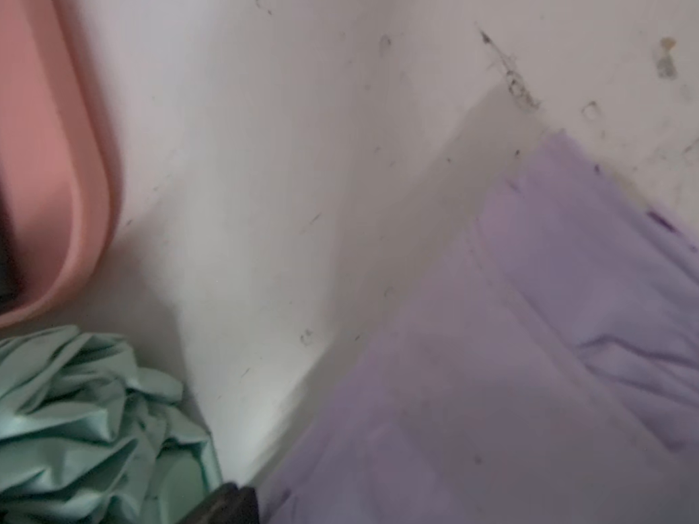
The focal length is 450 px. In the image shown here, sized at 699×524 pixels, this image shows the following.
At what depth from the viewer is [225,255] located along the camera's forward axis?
142mm

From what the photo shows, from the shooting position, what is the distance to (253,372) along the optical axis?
14.5cm

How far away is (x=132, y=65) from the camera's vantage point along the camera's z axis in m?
0.146

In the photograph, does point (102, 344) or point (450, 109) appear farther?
point (102, 344)

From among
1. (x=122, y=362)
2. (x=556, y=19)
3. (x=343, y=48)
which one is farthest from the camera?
(x=122, y=362)

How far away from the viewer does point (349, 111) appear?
118mm

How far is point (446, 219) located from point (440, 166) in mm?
12

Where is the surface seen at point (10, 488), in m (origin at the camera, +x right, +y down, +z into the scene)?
(-0.068, 0.044, 0.118)

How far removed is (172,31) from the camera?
13.8cm

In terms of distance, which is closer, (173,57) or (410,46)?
(410,46)

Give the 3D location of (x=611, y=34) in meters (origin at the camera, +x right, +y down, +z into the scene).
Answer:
(0.057, -0.047, 0.087)

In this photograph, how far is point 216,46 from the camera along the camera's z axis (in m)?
0.133

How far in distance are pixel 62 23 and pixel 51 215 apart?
0.052 meters

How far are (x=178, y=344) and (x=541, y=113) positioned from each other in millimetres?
123

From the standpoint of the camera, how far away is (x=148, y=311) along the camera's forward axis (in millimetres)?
158

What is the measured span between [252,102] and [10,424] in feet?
0.279

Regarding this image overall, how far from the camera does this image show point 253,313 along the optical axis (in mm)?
141
